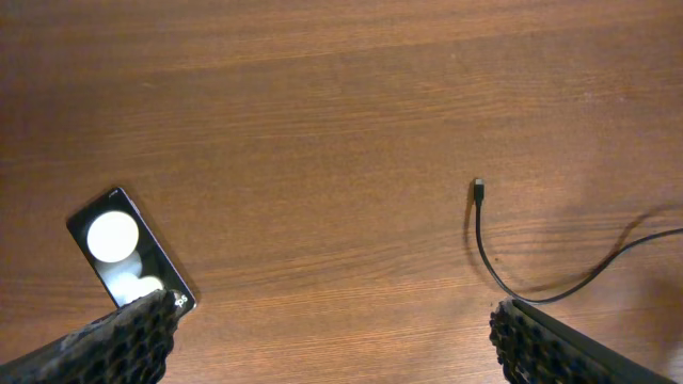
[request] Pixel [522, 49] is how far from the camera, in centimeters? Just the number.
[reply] 42.8
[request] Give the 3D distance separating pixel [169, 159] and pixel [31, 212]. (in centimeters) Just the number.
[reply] 16.6
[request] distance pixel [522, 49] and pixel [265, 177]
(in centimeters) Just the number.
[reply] 35.3
